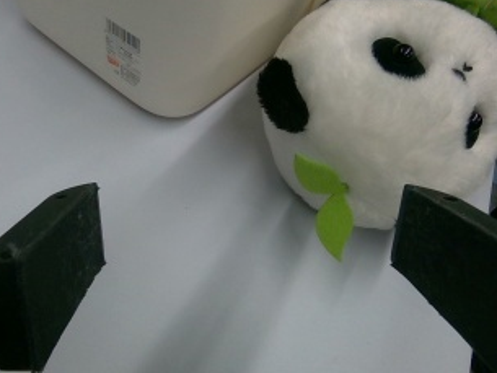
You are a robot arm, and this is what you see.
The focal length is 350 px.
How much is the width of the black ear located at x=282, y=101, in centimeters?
1.9 centimeters
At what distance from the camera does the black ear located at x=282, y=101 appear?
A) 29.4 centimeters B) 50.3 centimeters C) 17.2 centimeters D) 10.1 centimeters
C
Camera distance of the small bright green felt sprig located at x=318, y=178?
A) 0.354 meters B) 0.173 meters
B
